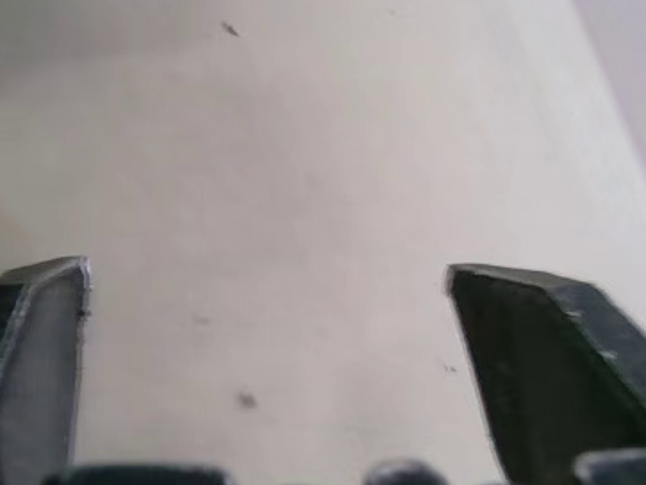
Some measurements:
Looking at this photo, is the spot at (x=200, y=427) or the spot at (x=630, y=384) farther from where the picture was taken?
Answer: the spot at (x=200, y=427)
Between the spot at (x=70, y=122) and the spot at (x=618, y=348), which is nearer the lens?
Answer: the spot at (x=618, y=348)
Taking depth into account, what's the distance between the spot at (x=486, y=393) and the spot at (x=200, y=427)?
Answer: ~4.5 centimeters
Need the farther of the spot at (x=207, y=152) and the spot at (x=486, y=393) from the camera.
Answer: the spot at (x=207, y=152)
